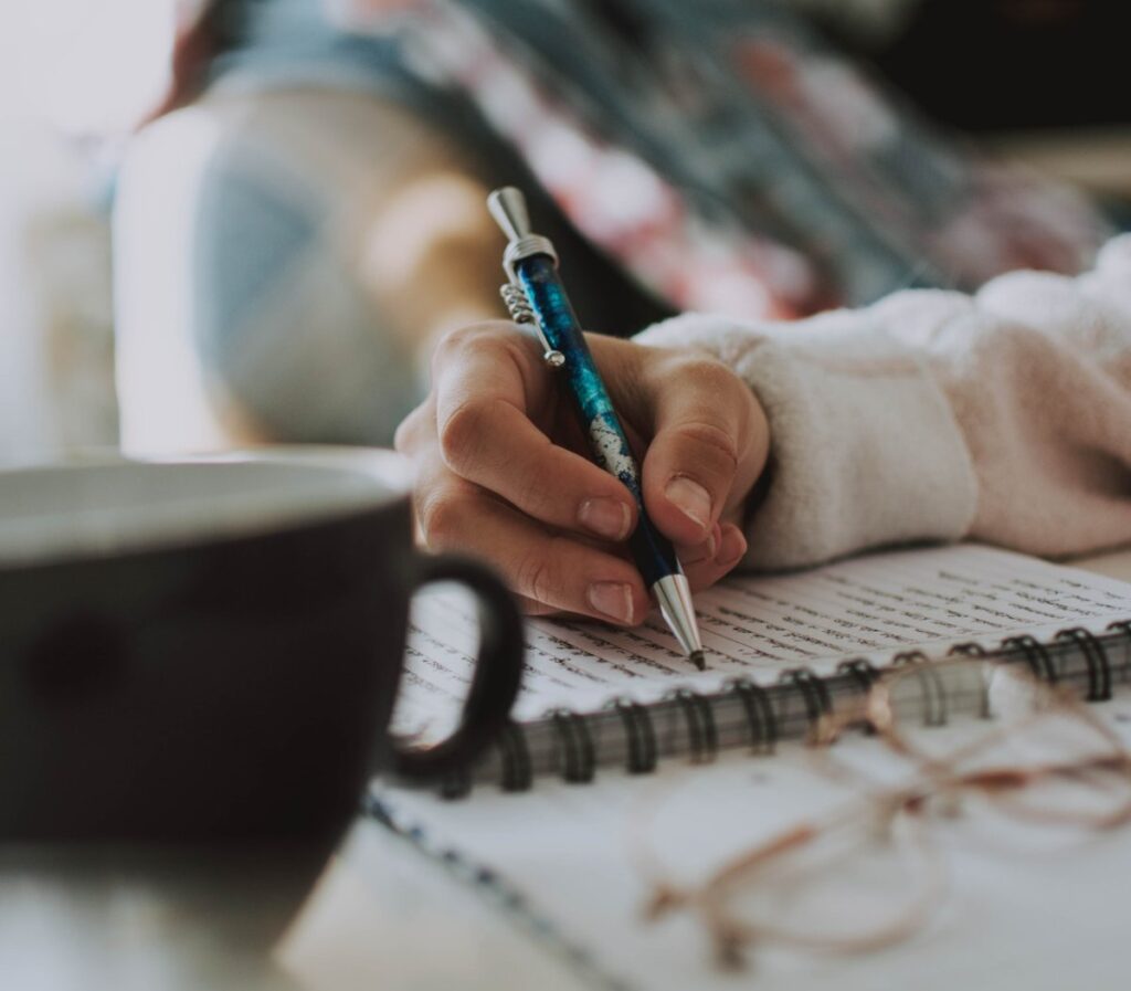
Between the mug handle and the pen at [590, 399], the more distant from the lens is the pen.
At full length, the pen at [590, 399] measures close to 5.3in.
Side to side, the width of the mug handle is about 1.0in.
